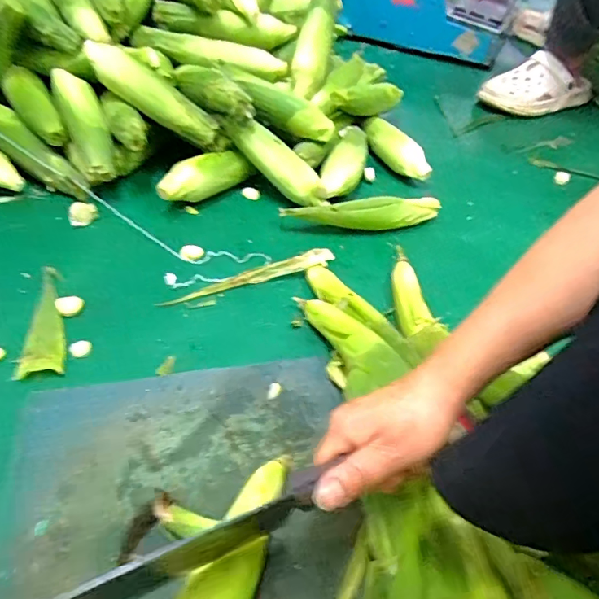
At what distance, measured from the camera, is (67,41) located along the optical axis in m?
0.741

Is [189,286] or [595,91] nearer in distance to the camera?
[189,286]

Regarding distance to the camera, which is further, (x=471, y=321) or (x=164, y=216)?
(x=164, y=216)

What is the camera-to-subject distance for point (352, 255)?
682 mm

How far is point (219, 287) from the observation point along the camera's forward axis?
60.8 cm

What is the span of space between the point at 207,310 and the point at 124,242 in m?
0.173

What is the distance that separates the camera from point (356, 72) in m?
0.902

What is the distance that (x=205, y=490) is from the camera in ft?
1.352

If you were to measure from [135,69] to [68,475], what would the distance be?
570 mm

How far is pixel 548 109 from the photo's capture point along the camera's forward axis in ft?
3.499

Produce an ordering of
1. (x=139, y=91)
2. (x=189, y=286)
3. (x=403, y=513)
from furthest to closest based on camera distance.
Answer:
(x=139, y=91)
(x=189, y=286)
(x=403, y=513)

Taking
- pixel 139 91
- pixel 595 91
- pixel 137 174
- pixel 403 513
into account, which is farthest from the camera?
pixel 595 91

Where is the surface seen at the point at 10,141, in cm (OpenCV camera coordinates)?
(-44.3, -24.3, 72.3)

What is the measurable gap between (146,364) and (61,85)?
50.6 cm

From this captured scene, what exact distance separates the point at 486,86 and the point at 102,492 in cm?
111.9

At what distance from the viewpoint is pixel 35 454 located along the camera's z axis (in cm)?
43.1

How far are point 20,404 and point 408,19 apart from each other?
4.259ft

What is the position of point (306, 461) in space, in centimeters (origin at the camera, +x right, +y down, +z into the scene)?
(0.6, 14.9, 43.5)

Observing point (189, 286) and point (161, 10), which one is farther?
point (161, 10)

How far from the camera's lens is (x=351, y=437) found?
31.6 cm

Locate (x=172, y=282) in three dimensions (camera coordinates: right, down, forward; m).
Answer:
(-0.163, -0.023, 0.607)

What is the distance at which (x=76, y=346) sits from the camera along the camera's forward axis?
0.522 m

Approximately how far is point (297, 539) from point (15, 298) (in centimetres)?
44.1
